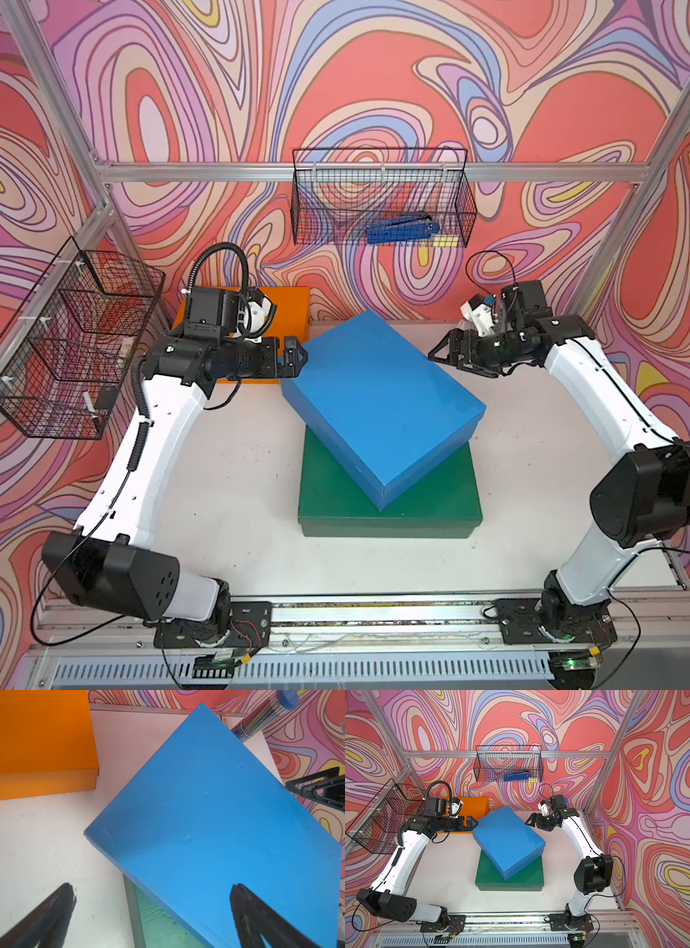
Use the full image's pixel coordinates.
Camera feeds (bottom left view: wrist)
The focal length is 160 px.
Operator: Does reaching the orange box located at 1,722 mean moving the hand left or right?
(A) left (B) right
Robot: (A) left
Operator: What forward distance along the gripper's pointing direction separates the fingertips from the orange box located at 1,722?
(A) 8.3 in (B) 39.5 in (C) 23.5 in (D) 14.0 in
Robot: (A) 8.3 in
